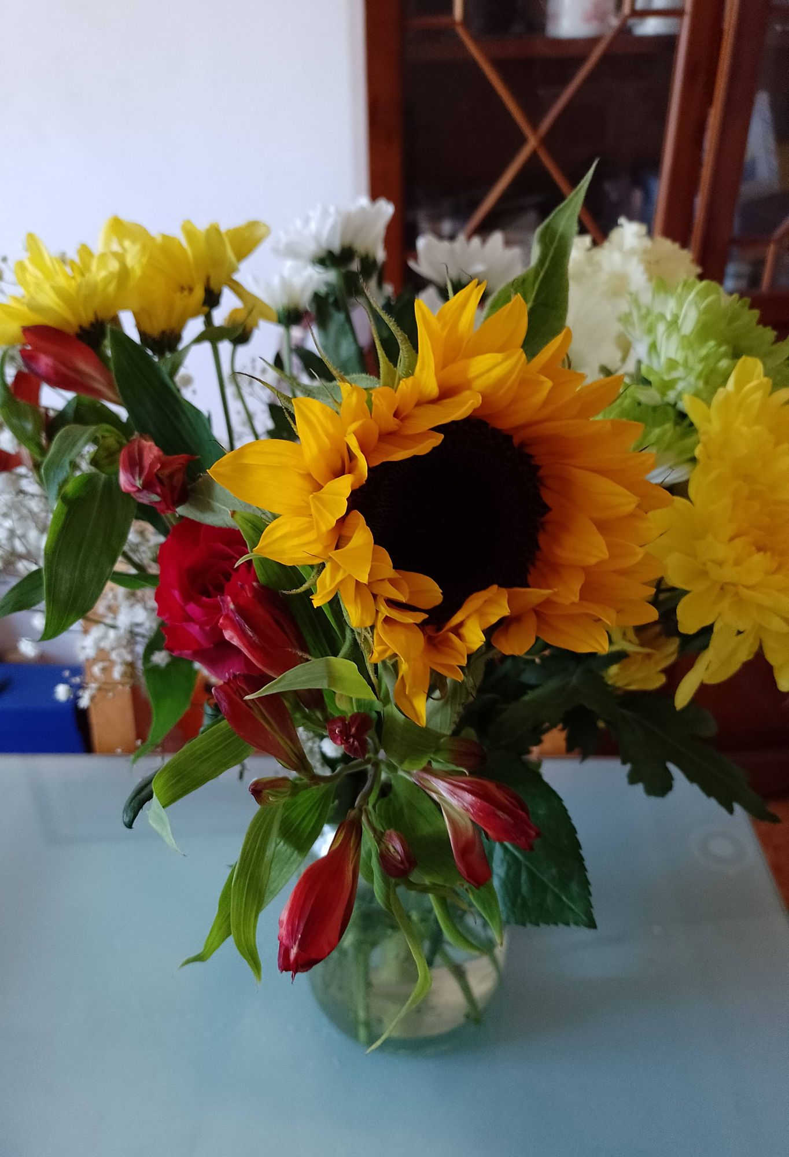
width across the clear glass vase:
3 inches
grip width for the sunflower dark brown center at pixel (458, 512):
2 inches
